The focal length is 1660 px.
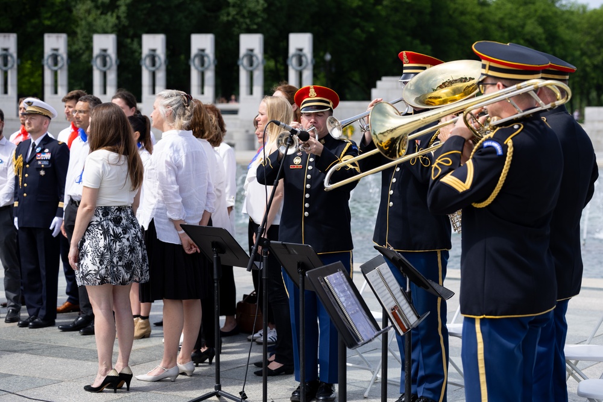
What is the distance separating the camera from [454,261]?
82.4 ft

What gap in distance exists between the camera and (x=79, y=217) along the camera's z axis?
11.4m

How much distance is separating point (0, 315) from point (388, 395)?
6.14 m

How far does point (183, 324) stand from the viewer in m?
12.3

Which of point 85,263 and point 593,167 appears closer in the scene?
point 593,167

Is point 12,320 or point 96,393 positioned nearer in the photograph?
point 96,393

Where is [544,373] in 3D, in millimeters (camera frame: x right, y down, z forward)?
(1258, 897, 8617)

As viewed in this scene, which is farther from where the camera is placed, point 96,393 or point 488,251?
point 96,393

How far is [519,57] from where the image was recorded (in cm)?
752

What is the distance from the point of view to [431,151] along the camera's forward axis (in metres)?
9.51

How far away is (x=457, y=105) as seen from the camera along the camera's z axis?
24.5 feet

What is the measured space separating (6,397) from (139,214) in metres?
2.02

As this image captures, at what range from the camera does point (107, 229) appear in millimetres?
11523

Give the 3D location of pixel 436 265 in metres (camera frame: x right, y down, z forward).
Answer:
(0.84, 0.40, 10.35)

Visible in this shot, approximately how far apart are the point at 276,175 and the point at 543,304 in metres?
3.94

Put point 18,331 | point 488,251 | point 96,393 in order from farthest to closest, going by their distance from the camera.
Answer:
1. point 18,331
2. point 96,393
3. point 488,251

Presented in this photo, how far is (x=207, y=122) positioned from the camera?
43.7 ft

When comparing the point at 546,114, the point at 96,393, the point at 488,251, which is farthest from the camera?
the point at 96,393

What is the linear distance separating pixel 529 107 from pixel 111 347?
4.84 m

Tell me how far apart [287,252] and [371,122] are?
1.13m

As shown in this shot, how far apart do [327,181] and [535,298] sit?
89.8 inches

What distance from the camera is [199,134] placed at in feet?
43.9

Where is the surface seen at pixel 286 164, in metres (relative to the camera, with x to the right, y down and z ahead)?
(-0.10, -0.24, 11.23)
